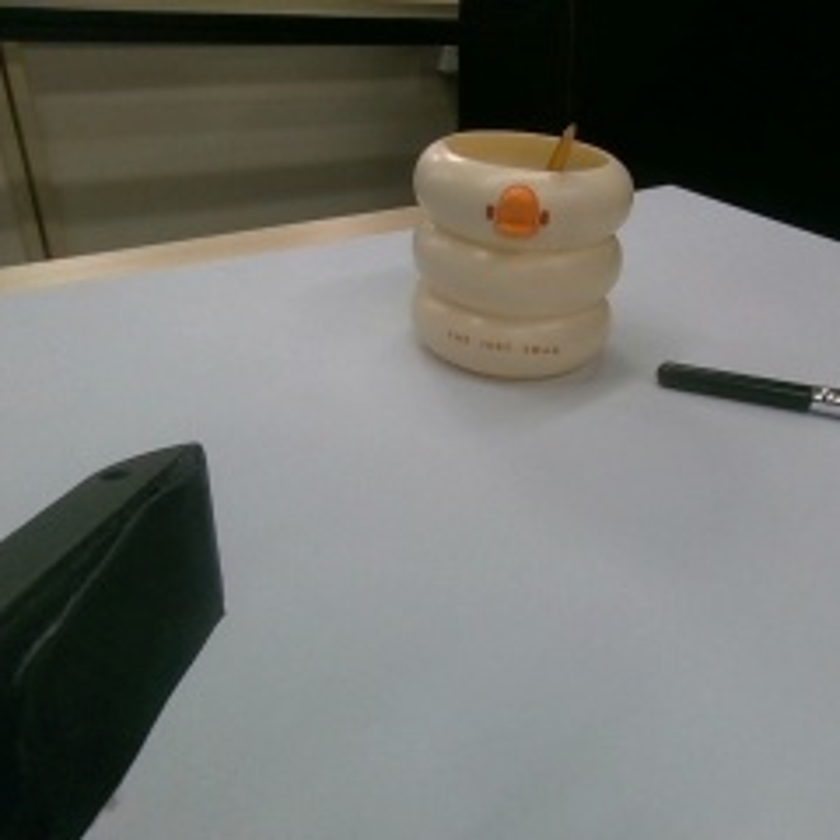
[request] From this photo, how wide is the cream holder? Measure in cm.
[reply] 9.7 cm
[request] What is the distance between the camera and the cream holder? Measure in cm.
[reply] 33.5 cm
